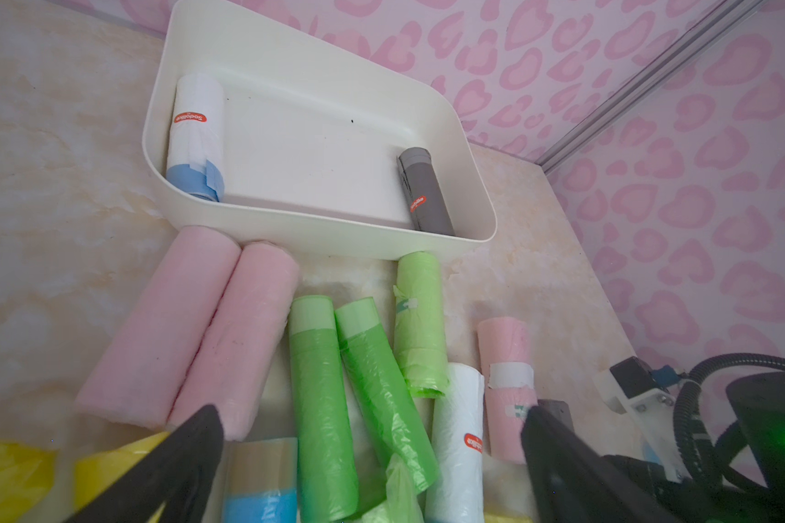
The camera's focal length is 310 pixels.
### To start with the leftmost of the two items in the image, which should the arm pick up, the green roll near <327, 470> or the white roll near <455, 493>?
the green roll

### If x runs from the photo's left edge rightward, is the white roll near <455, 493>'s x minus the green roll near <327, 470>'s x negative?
no

